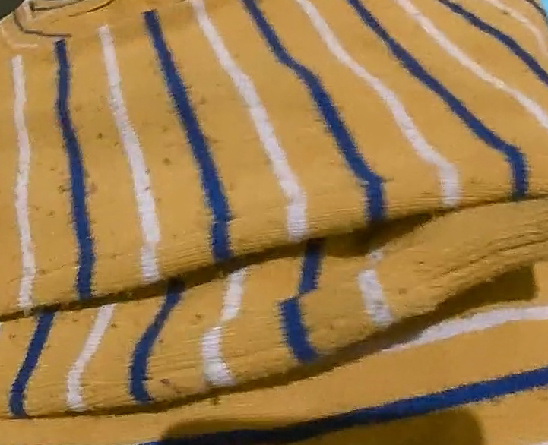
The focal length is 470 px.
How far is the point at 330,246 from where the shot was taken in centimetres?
13.0

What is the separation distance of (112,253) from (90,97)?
0.239 ft

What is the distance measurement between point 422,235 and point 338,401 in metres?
0.05

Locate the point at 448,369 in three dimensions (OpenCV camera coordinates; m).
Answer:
(0.048, 0.038, 0.116)

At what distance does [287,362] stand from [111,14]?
22.3 cm

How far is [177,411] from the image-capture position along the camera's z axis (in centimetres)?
11.8

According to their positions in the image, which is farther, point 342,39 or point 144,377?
point 342,39

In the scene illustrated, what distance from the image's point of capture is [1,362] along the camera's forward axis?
0.12 m

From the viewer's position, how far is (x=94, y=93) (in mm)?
170

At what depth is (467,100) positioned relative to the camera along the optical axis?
144mm

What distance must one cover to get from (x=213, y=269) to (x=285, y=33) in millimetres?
102

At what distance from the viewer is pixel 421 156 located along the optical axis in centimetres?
13.1

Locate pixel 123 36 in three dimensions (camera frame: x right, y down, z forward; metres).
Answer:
(-0.063, -0.087, 0.189)

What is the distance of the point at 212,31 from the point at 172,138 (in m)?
0.06

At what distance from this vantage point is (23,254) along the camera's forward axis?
141 mm

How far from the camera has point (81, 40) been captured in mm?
191

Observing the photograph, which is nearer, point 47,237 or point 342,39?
point 47,237

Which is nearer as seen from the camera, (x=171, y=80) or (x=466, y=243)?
(x=466, y=243)

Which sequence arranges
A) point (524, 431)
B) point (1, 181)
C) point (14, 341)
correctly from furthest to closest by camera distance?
1. point (1, 181)
2. point (14, 341)
3. point (524, 431)

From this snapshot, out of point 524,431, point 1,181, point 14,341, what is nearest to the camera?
point 524,431

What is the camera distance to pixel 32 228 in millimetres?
145

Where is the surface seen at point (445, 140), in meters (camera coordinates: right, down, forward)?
(0.051, -0.027, 0.134)
